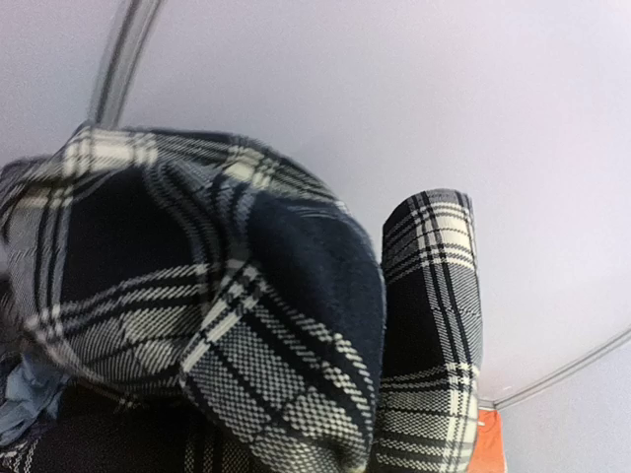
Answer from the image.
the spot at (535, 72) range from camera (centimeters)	26.0
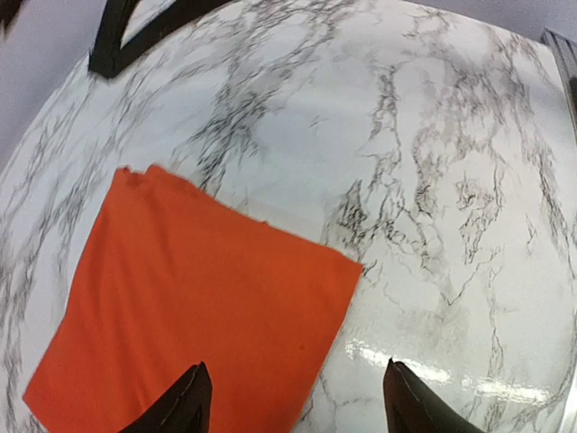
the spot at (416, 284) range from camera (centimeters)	19.0
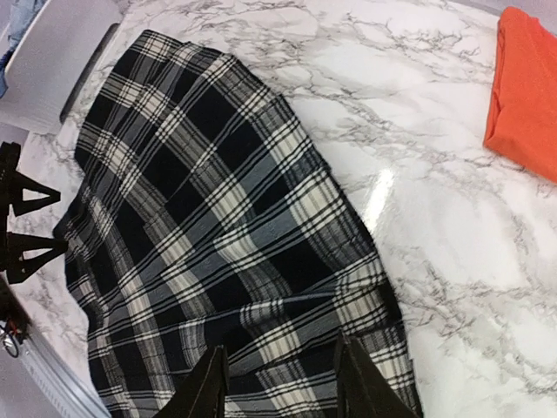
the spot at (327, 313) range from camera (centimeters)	24.4
